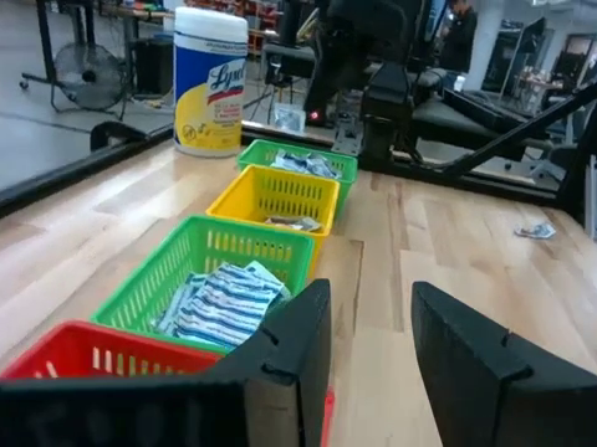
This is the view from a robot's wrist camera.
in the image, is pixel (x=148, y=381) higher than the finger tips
no
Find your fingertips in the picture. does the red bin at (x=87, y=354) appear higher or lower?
lower
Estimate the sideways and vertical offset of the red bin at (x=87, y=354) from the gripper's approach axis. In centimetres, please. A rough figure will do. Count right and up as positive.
-15, -9
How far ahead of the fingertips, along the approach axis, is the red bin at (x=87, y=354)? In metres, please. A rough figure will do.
0.09
